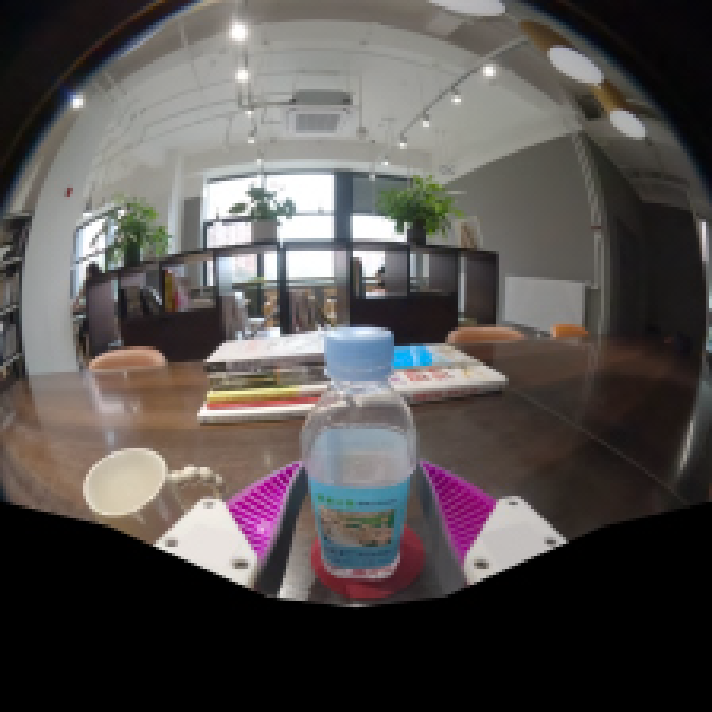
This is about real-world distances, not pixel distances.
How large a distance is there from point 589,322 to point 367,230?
15.890 ft

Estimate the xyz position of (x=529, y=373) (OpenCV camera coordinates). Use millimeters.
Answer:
(405, 43, 563)

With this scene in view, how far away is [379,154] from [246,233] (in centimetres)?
341.1

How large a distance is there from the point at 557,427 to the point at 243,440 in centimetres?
46.2

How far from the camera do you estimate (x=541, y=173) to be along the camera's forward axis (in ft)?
8.507

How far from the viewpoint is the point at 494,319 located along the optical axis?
1812 mm

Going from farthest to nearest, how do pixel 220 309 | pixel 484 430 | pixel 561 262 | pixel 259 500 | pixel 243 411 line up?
pixel 561 262
pixel 220 309
pixel 243 411
pixel 484 430
pixel 259 500

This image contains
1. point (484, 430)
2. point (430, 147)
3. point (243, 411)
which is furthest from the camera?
point (430, 147)

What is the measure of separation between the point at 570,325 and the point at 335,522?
1524mm

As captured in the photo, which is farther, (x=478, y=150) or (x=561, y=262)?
(x=478, y=150)

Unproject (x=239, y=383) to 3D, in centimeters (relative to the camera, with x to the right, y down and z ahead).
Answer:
(-19.2, 4.6, 42.8)

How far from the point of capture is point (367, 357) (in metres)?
0.118

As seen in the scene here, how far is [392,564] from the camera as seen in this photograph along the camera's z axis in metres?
0.148

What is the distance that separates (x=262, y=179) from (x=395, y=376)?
6268mm

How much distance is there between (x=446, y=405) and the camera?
1.444ft

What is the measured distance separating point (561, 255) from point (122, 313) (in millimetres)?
4567

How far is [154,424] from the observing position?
1.178 feet

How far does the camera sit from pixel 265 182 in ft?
16.553

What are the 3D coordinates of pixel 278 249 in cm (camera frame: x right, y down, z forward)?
(-42.8, -57.2, 139.2)

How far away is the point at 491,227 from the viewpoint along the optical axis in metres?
3.979

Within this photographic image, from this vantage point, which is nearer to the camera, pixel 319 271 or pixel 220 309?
pixel 220 309

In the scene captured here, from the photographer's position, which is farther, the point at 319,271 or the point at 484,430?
the point at 319,271

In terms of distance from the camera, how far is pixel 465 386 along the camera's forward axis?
0.453 meters
